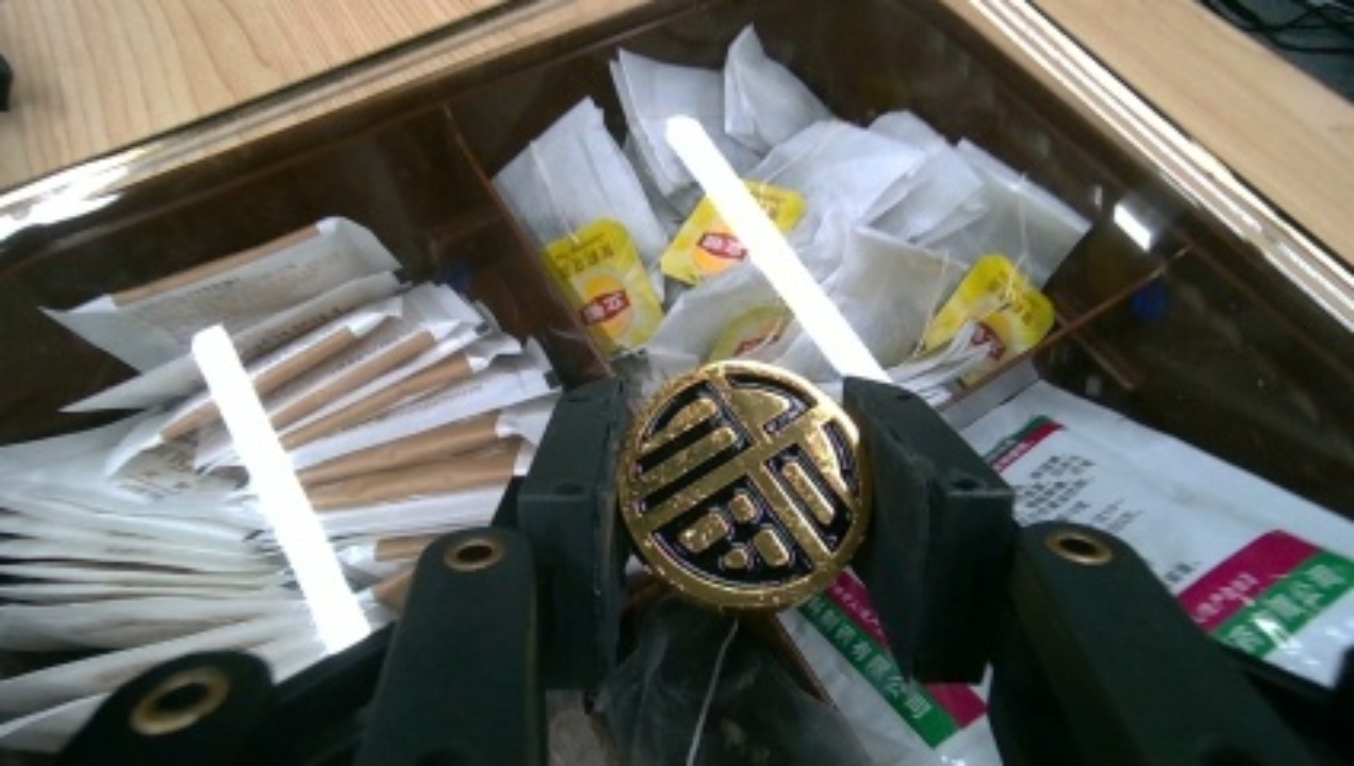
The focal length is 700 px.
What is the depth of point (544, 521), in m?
0.07
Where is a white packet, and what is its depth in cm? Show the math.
Pixel: (138, 323)
Endpoints: (214, 262), (236, 326)
Span in pixels = sqrt((236 - 214)^2 + (326 - 262)^2) = 68 px
Actual span ≈ 1.5 cm
Distance = focal length * actual span / span in pixels = 700 * 1.5 / 68 = 15.4 cm
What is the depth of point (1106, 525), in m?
0.14
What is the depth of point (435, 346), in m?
0.16
